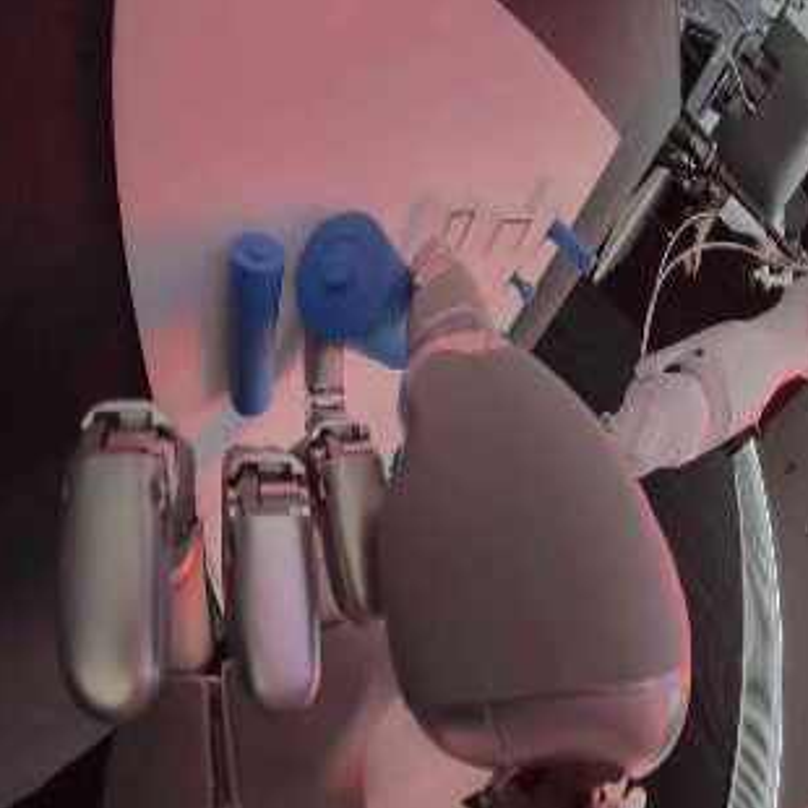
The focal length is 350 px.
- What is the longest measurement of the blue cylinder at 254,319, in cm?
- 4.7 centimetres.
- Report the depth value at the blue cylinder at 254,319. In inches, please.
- 3.4 inches.
